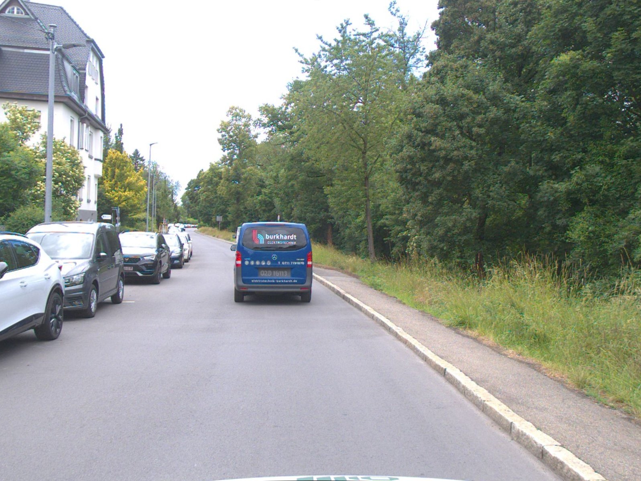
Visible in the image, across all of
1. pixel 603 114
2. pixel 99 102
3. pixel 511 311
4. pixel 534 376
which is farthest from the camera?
pixel 99 102

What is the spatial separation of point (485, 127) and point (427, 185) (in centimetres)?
271

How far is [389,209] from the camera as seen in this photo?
137ft

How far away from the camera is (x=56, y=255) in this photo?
9678 millimetres

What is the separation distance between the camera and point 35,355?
6.65 metres

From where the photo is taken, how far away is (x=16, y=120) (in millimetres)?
35297

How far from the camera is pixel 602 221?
17426 millimetres

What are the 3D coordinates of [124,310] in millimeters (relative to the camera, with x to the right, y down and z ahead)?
(-3425, 1166, 11262)

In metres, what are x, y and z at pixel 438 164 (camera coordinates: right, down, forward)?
(3.78, -2.30, 20.70)

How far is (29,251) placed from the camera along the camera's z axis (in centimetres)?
874

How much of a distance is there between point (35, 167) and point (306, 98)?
14943 millimetres

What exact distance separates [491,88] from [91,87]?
36682 mm

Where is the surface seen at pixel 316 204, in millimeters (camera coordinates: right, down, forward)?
(-438, -3583, 67408)

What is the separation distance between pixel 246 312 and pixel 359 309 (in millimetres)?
2493

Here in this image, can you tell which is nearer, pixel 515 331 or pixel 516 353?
pixel 516 353

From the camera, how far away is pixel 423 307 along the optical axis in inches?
557

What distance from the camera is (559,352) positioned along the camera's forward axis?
310 inches

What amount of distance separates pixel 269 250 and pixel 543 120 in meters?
10.1

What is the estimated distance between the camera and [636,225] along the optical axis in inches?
627

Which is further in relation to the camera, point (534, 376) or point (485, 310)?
point (485, 310)

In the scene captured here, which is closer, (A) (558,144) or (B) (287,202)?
(A) (558,144)

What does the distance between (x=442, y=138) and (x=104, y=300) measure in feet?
39.8

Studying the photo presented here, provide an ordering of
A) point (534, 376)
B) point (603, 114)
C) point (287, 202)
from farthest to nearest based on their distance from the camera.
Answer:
point (287, 202) > point (603, 114) > point (534, 376)
